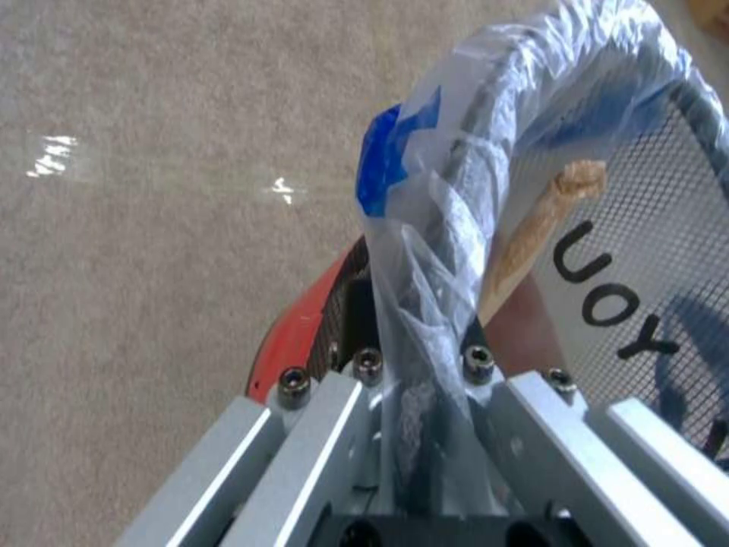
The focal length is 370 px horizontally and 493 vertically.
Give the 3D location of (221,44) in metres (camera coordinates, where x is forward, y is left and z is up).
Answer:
(0.548, 0.212, 0.252)

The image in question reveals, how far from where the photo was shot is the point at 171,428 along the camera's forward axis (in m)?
0.389

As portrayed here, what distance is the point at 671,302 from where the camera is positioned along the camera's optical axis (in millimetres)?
183

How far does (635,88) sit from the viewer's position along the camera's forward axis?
13.4 centimetres

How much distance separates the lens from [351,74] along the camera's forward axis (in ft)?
2.114

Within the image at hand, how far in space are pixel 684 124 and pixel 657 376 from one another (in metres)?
0.101

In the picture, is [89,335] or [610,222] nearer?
[610,222]

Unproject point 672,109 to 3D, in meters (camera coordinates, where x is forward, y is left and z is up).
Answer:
(0.144, -0.120, 0.048)

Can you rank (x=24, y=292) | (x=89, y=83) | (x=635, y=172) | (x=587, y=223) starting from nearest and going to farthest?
1. (x=635, y=172)
2. (x=587, y=223)
3. (x=24, y=292)
4. (x=89, y=83)

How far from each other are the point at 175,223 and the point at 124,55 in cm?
18.9

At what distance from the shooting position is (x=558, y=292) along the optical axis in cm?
21.4

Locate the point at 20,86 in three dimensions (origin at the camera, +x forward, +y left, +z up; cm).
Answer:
(41.8, 38.9, 15.7)

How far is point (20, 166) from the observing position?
396mm

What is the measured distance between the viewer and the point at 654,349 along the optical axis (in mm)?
193

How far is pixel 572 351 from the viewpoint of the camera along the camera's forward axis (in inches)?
8.64

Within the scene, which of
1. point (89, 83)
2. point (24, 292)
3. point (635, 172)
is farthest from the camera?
point (89, 83)

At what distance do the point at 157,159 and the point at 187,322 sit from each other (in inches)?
6.41

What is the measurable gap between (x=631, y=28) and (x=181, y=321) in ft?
1.419

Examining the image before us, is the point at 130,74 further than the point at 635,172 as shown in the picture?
Yes

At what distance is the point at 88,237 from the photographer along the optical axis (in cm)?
40.4

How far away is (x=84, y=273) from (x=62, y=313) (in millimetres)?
37

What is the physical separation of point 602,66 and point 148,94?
52.1 centimetres

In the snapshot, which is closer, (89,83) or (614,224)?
(614,224)
